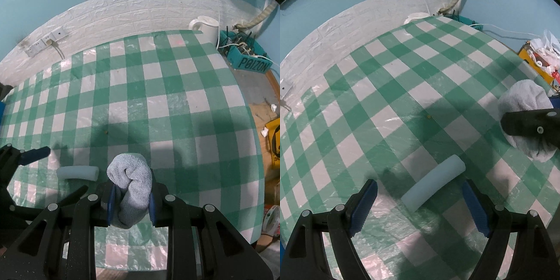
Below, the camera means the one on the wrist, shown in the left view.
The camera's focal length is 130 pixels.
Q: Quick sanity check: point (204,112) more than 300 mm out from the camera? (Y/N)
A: N
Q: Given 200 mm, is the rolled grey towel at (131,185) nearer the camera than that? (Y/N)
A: Y
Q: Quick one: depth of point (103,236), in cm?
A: around 13.8 cm
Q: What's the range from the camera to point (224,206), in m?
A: around 0.129 m
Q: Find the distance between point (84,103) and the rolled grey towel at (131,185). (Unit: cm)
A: around 17.9 cm
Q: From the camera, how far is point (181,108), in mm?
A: around 178 mm
